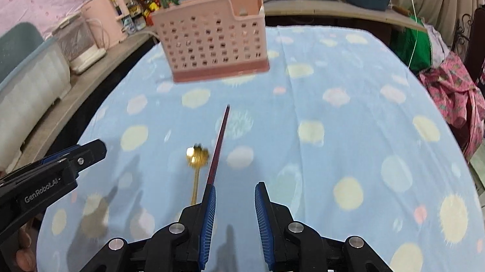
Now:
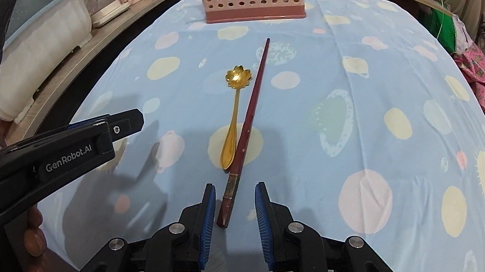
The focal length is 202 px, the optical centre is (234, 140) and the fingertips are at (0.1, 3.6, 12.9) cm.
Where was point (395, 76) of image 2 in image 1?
[353, 137]
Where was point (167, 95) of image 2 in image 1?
[138, 171]
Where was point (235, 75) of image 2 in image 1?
[194, 156]
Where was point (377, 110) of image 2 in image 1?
[327, 183]
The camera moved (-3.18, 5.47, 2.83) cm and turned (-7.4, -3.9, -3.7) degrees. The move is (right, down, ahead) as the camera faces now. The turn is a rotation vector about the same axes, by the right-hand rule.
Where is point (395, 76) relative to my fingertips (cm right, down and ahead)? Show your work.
Same point in image 1: (353, 137)
Lens distortion: too large to triangulate
Depth by eye ~ 17.4 cm
Right of the camera ~ 19.1 cm
Down from the camera ~ -7.6 cm
From the fingertips = (right, down, depth) - fingertips = (19.1, -7.6, 17.4) - (0.1, 3.6, 12.9) = (19.0, -11.2, 4.5) cm
Between the fingers? no
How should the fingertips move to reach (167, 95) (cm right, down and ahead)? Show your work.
Same point in image 1: (138, 171)
Lens distortion: too large to triangulate
Depth by eye ~ 22.6 cm
Right of the camera ~ -7.9 cm
Down from the camera ~ -5.3 cm
From the fingertips = (right, down, depth) - fingertips = (-7.9, -5.3, 22.6) - (0.1, 3.6, 12.9) = (-8.0, -8.9, 9.7) cm
Between the fingers? no
